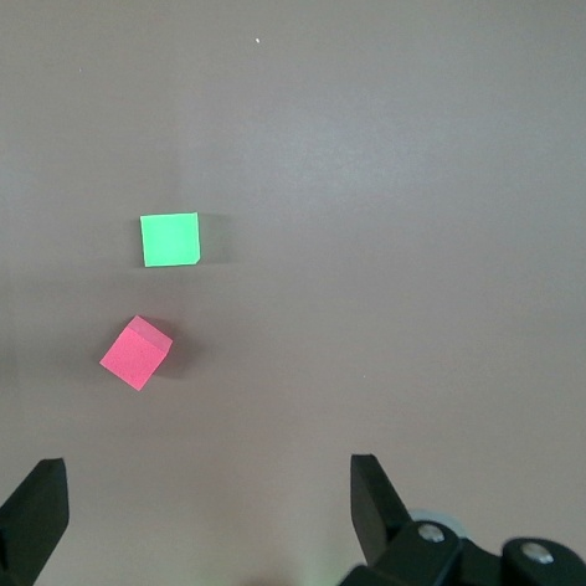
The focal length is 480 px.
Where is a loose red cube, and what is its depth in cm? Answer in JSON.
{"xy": [137, 353], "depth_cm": 58.5}
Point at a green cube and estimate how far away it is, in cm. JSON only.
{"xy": [169, 241], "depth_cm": 56.5}
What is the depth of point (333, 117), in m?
0.59
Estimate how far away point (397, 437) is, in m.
0.67
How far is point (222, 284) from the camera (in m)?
0.63
